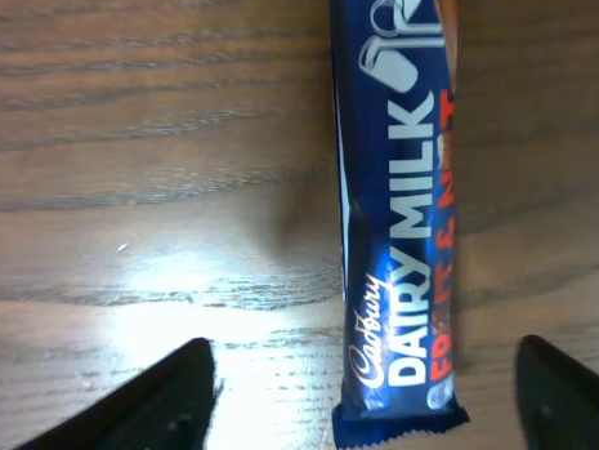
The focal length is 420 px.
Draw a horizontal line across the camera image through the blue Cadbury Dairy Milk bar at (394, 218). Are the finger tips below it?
Yes.
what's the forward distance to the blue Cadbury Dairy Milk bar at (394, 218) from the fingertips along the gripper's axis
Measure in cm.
1.4 cm.
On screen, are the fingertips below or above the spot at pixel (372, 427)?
Above.
